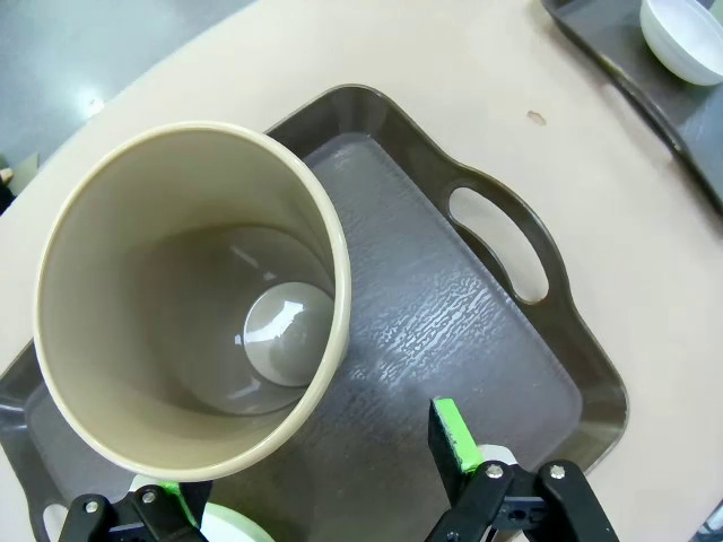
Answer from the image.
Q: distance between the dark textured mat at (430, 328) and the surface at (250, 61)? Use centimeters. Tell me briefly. 24.6 cm or so.
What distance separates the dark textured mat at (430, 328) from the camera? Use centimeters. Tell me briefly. Depth: 24.3 cm.
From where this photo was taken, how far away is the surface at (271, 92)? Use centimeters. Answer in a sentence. That's 28.2 cm.
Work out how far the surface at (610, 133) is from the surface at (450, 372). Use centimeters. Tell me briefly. Close to 22.4 cm.
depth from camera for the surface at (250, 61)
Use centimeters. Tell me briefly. 29.0 cm from the camera.
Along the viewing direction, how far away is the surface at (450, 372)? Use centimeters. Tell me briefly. Somewhere near 23.7 cm.
